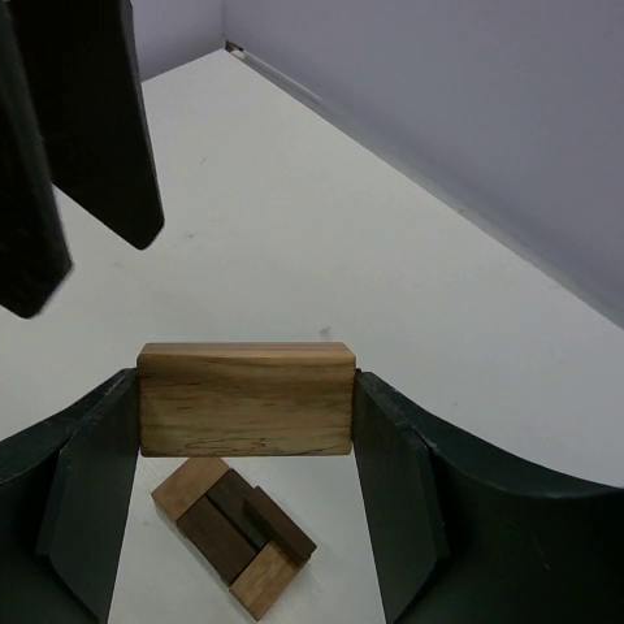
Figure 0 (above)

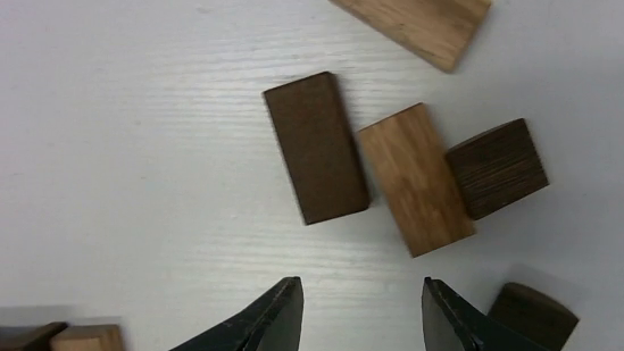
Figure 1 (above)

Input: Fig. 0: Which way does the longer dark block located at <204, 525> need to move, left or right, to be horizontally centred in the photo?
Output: Right
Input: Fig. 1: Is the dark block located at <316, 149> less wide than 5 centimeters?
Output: Yes
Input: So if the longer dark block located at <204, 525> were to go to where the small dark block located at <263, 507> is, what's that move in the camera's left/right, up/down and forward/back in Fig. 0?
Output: Right 4.4 centimeters, up 2.1 centimeters, back 1.8 centimeters
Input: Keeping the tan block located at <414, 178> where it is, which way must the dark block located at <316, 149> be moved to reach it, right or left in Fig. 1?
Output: Right
